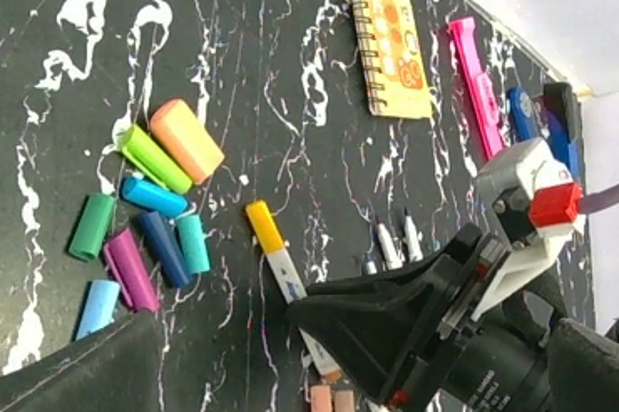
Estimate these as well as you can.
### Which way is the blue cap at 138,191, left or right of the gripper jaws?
Left.

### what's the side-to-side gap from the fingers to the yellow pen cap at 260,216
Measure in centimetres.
Left by 5.6 cm.

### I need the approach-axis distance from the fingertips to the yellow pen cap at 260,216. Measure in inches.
Around 7.0 in.

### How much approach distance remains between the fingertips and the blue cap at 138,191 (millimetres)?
Around 142 mm.

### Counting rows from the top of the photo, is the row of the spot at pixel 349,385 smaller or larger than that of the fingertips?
Larger.

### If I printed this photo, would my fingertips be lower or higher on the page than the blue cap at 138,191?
Lower.

